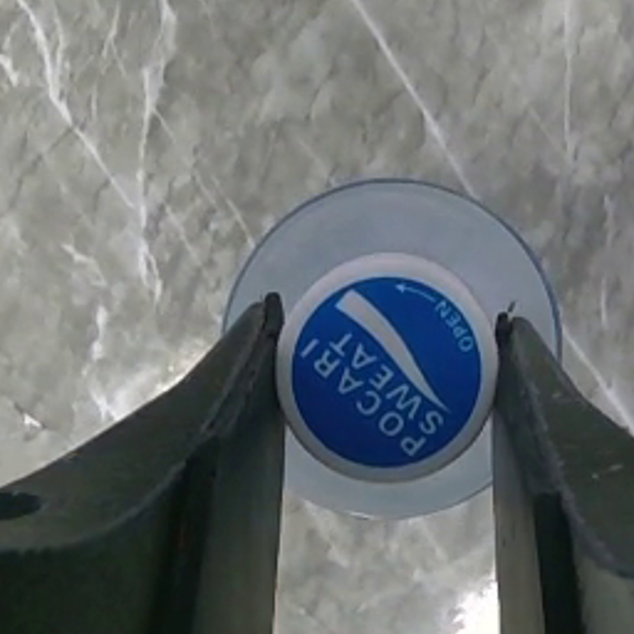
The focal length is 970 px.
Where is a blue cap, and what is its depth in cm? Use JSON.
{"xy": [385, 347], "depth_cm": 12.2}
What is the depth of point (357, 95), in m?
0.342
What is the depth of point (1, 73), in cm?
33.5
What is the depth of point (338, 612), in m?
0.062
